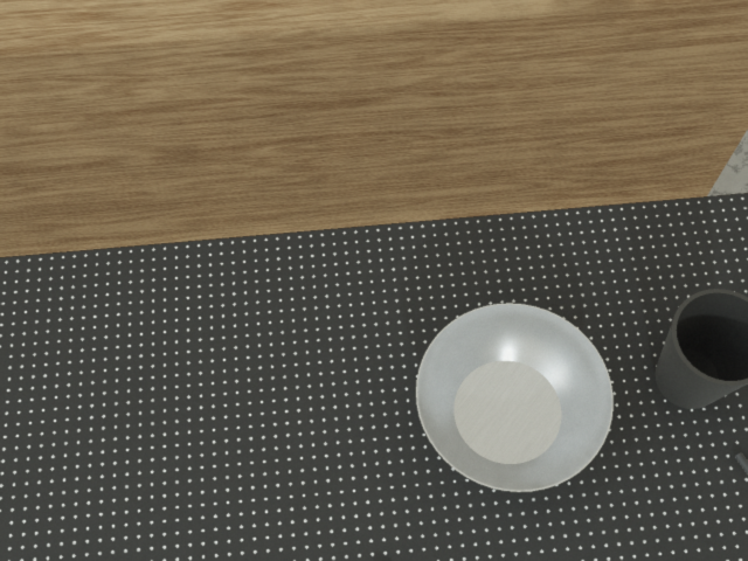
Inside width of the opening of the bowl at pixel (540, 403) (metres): 0.133 m
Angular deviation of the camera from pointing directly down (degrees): 25 deg
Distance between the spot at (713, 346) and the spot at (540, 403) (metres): 0.134 m
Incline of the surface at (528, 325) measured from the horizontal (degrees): 58 deg
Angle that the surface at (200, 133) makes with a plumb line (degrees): 0 deg
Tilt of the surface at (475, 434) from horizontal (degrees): 0 deg
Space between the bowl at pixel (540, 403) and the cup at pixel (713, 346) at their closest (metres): 0.042 m
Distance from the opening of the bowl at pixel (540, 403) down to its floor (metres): 0.041 m
